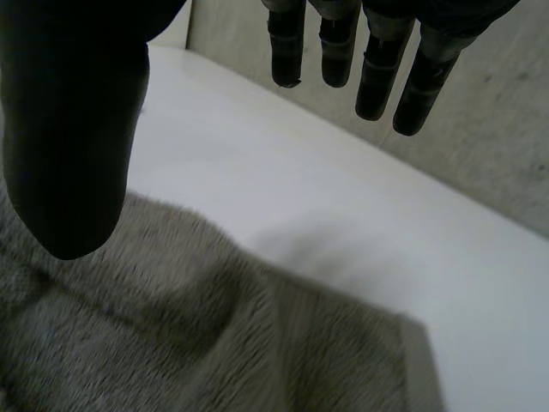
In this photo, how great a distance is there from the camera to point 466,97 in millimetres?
473

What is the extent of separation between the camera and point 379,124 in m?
0.57

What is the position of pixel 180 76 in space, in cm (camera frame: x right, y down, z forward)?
(-16.0, -22.2, 59.2)

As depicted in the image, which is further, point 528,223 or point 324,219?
point 528,223

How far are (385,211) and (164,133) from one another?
0.25 meters

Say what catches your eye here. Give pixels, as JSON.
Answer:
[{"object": "towel", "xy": [172, 344]}]

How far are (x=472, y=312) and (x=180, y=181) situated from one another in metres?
0.26

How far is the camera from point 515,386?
20.2 cm

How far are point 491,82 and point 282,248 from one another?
39.6 centimetres

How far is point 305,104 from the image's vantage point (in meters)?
0.66

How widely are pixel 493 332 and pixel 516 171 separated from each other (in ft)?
0.99

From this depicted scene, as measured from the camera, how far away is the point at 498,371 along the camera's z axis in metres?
0.21

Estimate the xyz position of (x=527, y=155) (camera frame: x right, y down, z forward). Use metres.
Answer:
(0.337, -0.062, 0.439)

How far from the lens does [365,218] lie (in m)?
0.34

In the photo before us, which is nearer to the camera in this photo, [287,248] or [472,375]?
[472,375]

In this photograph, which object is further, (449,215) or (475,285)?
(449,215)

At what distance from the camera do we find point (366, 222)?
1.077ft

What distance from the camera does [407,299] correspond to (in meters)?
0.25
